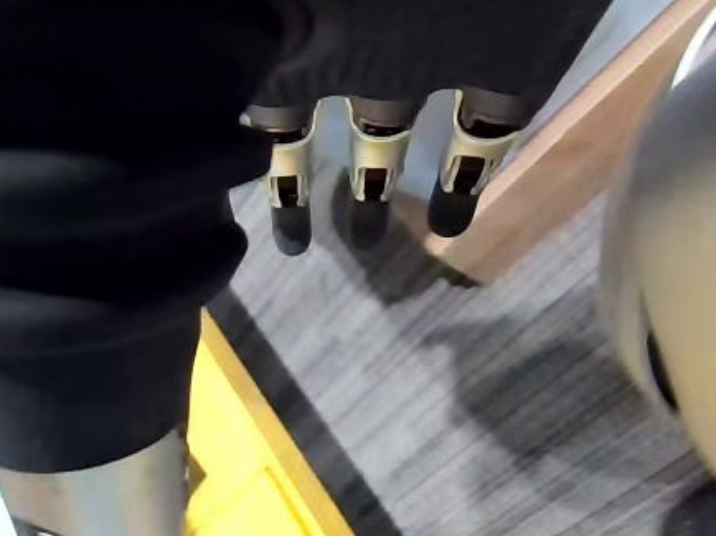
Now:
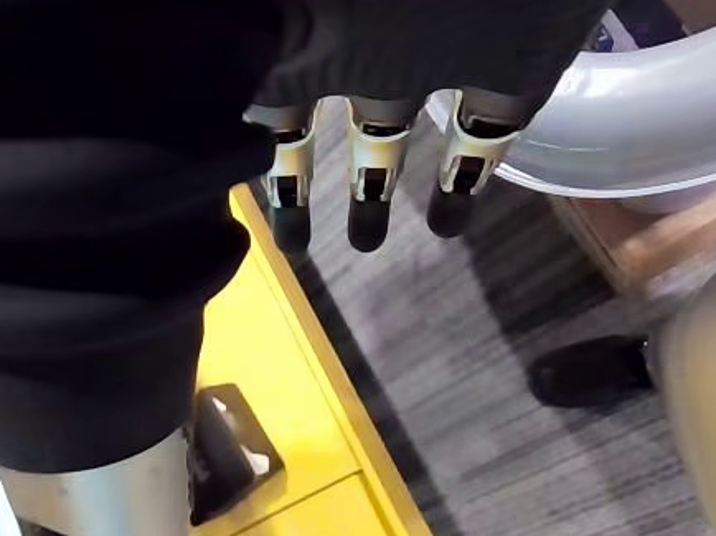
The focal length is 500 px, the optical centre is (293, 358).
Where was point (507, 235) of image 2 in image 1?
[393, 247]
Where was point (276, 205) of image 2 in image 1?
on the gripper
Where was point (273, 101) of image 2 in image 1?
on the gripper
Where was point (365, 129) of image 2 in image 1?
on the gripper
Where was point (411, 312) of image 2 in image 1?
[326, 328]
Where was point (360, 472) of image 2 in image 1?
[273, 470]
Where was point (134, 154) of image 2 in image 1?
on the gripper
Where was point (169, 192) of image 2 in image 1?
on the gripper
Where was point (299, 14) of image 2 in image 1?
on the gripper
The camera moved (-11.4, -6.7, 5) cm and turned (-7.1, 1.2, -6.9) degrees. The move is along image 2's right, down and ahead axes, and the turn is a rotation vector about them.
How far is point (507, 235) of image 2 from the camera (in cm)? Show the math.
Match in image 1: (393, 247)
Lens distortion: small
Corrected for the turn = (393, 247) rotated by (7.1, -1.2, 6.9) degrees = (402, 193)
Disparity in x = 402 − 507 = -105 px
Pixels from centre = 402 − 293 = 109 px
Depth = (focal length × move right − pixels from centre × move ahead) ÷ disparity = (500 × (-11.4) − 109 × 5) ÷ (-105) = (-5700 − 545) ÷ (-105) = -6245 ÷ (-105) = 59.5 cm
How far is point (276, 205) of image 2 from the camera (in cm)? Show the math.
Match in image 1: it moves with the camera, so can't triangulate
Estimated depth ≈ 17.1 cm
